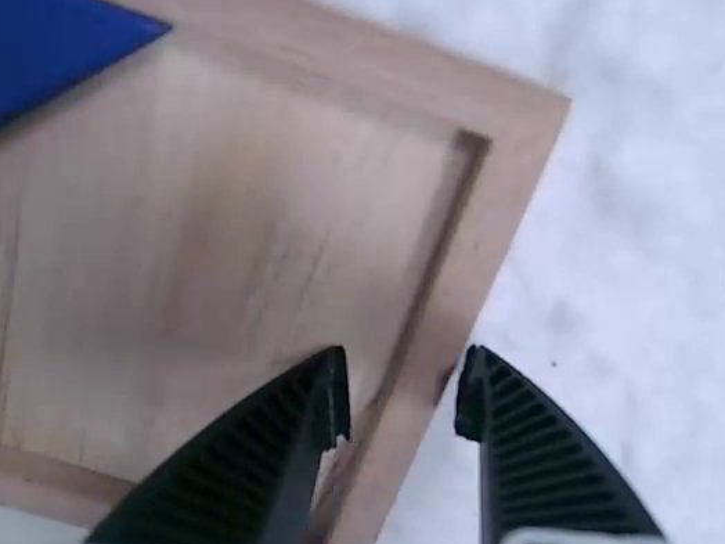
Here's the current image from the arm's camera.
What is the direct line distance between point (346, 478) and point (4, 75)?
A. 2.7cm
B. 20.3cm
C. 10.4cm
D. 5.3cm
C. 10.4cm
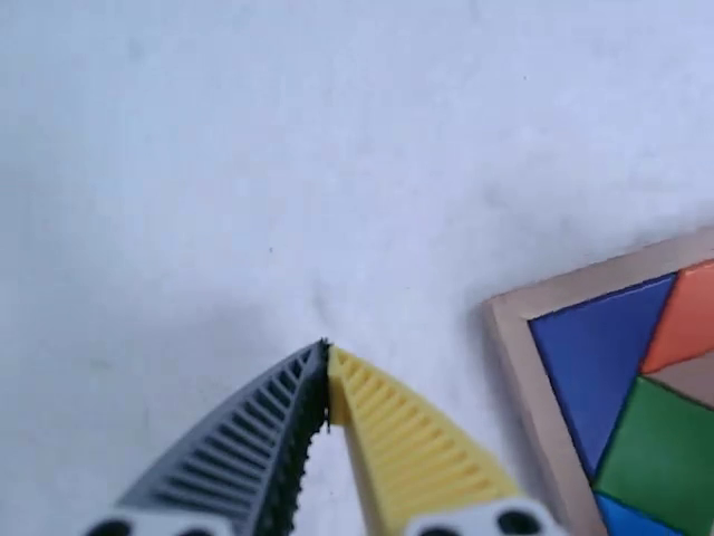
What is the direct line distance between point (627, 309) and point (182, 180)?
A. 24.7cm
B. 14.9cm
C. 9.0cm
B. 14.9cm
